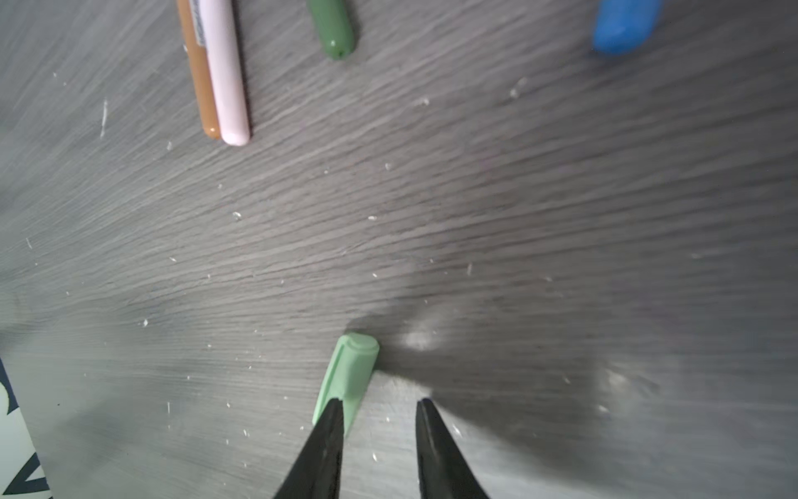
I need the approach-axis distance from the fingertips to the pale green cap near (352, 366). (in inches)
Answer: 0.5
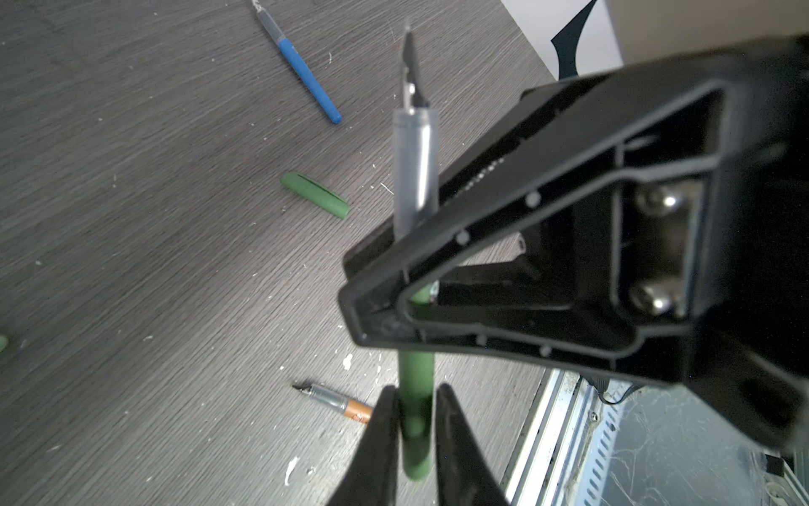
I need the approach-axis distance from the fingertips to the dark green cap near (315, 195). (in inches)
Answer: 6.8
